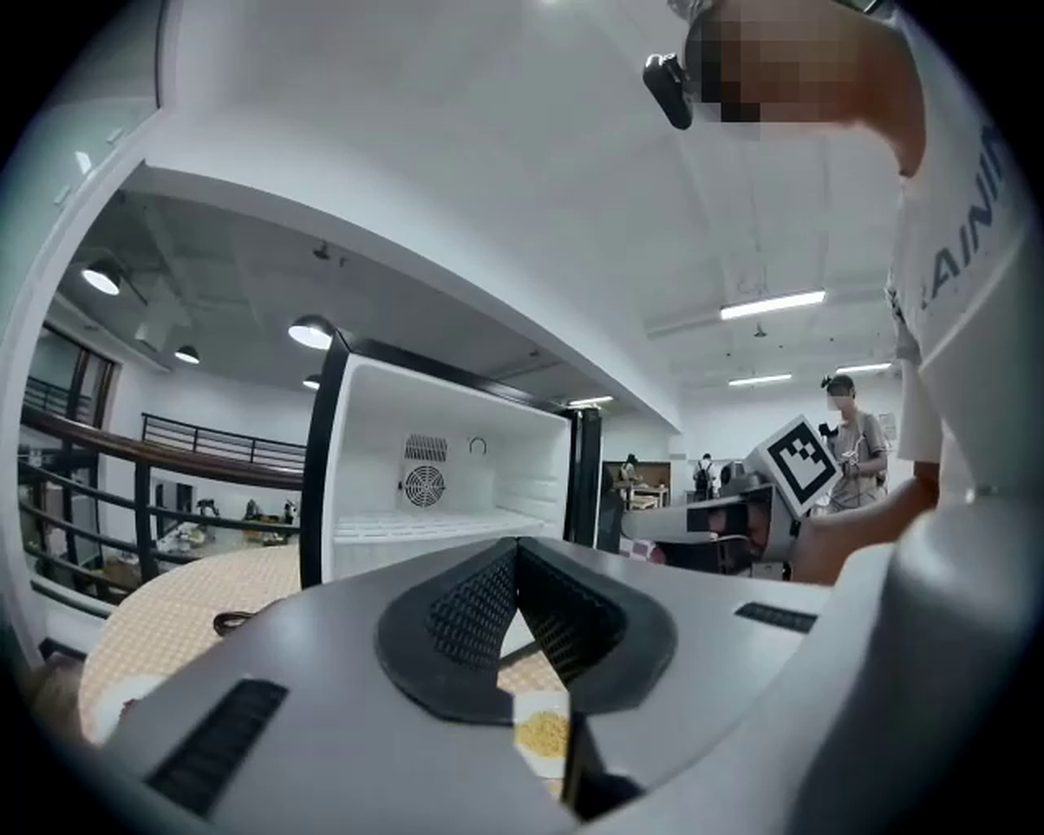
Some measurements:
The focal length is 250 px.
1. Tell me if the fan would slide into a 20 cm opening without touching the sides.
Yes
